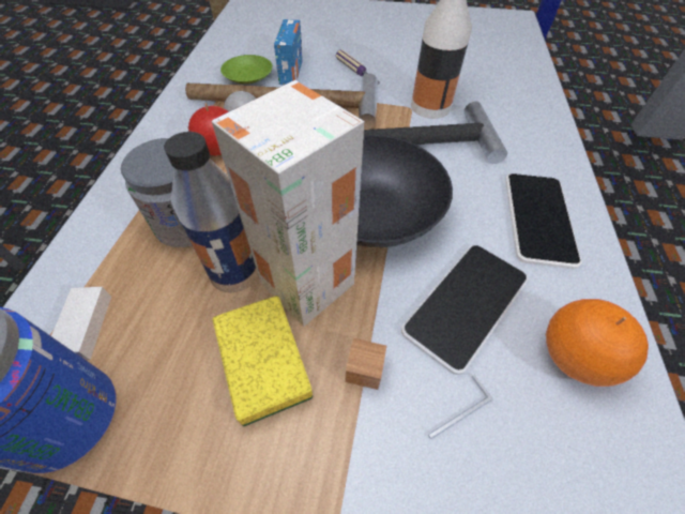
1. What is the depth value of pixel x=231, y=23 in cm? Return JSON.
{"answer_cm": 77.4}
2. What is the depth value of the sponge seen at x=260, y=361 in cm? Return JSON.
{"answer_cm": 33.5}
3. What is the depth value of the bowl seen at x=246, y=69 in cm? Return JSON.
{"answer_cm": 66.2}
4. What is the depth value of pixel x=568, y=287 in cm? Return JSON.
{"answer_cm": 41.3}
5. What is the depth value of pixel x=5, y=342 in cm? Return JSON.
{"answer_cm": 22.6}
